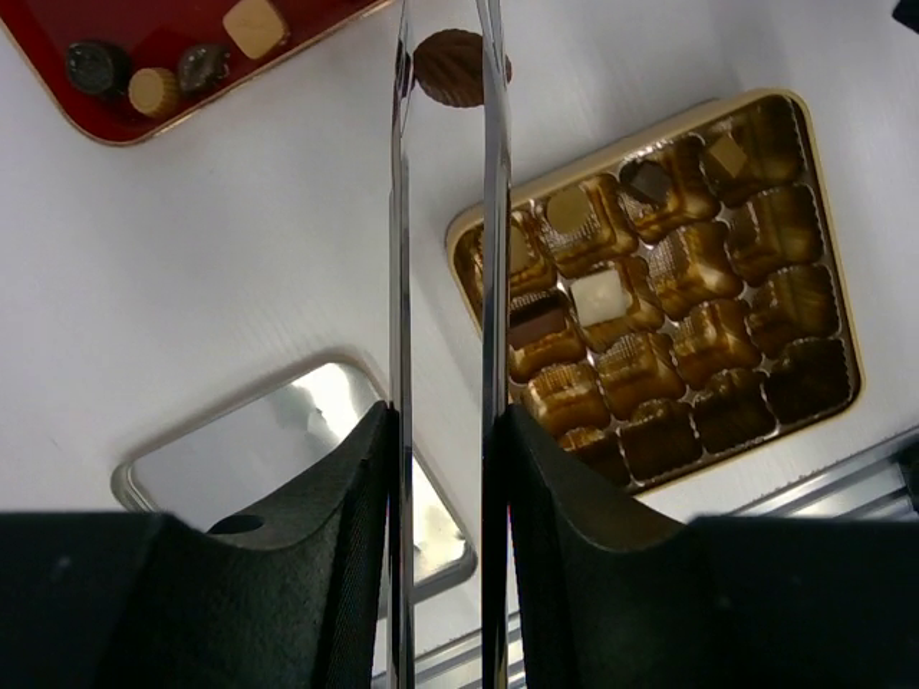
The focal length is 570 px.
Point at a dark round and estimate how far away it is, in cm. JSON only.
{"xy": [96, 65], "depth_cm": 27.1}
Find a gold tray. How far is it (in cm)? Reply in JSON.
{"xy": [728, 355], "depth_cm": 31.4}
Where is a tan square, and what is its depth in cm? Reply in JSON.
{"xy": [253, 22], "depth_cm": 27.1}
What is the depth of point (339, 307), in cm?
33.2
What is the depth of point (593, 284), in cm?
30.7
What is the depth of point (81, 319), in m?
0.328
